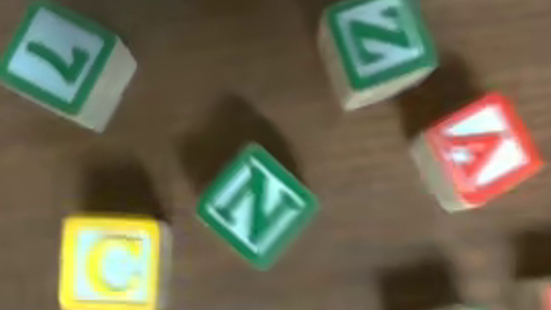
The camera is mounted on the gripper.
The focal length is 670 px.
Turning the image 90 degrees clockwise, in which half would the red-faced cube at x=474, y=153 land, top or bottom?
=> Bottom.
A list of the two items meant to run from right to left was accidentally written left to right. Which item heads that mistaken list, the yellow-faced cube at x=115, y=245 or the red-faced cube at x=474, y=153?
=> The yellow-faced cube.
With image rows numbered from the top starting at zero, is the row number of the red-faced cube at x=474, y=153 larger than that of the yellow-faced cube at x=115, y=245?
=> No.
